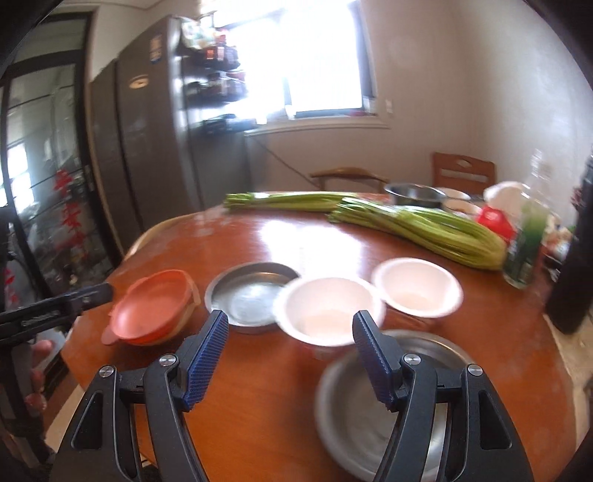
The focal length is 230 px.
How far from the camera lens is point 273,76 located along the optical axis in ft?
3.967

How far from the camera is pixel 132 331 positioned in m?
0.243

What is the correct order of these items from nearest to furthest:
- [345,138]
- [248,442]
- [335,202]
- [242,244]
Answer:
[248,442] → [242,244] → [335,202] → [345,138]

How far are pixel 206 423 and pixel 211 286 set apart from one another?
0.200m

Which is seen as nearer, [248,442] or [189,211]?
[248,442]

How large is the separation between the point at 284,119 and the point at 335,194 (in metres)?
1.006

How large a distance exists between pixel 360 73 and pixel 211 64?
88.3cm

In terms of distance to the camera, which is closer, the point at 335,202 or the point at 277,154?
the point at 335,202

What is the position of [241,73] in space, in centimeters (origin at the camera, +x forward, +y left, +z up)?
(98.1, 29.4, 103.0)

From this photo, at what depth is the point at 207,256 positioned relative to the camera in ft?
1.478

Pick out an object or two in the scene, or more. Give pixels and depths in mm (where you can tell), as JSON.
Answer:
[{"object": "pink bowl", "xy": [155, 303], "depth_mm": 304}, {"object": "green-tinted bottle", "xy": [526, 237]}]

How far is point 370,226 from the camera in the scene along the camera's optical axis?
1.592ft

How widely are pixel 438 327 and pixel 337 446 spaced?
198mm

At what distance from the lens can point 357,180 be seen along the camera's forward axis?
1309mm

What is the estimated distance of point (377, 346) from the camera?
84 millimetres

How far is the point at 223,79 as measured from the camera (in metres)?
0.855

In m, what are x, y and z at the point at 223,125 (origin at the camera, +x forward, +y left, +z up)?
(0.928, 0.327, 0.608)

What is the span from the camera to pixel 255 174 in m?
1.498
